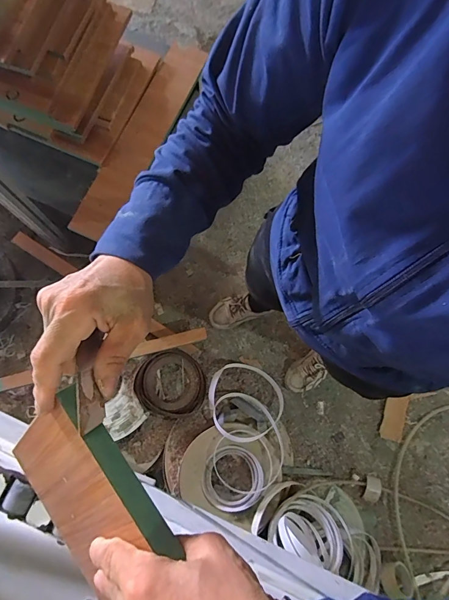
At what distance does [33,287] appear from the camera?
1.135m

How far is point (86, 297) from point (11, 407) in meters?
1.015

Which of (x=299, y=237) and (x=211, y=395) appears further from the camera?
(x=211, y=395)

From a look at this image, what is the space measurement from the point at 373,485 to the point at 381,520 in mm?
96

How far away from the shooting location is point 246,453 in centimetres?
105.4

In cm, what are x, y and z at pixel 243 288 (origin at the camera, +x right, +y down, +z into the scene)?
(6.6, -4.1, 122.3)

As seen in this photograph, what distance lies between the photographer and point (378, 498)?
1.080m

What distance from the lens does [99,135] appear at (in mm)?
1024

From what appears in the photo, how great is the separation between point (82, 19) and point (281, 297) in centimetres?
92.9

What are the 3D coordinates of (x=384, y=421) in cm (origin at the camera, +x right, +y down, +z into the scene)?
(51.8, 39.5, 115.3)

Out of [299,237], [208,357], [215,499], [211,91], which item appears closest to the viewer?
[211,91]

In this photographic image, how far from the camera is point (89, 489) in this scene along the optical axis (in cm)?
24.4

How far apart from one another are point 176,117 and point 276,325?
28.81 inches

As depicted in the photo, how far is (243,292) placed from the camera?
1.218 meters

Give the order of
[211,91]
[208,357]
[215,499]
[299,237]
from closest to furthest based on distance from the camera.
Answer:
[211,91]
[299,237]
[215,499]
[208,357]

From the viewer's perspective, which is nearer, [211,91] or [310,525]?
[211,91]

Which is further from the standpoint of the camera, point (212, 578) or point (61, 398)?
point (61, 398)

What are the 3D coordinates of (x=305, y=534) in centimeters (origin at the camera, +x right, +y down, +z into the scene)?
(22.2, 63.8, 96.9)

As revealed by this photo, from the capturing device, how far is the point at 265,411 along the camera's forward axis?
1.113 meters

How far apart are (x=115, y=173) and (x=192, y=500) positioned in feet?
3.078

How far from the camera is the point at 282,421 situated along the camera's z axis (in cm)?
112.5

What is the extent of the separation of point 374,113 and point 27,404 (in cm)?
114.8

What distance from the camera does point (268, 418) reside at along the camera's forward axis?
1105mm
